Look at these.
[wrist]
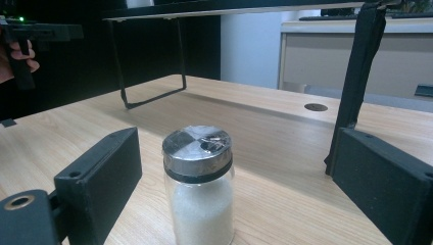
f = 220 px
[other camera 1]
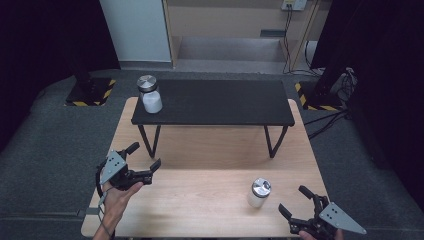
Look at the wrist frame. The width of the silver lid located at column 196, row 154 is 60 mm.
